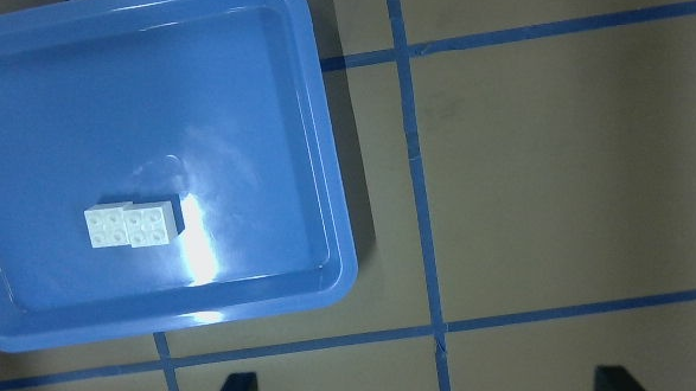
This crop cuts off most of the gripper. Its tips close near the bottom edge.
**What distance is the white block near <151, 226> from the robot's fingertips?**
Estimated at 348 mm.

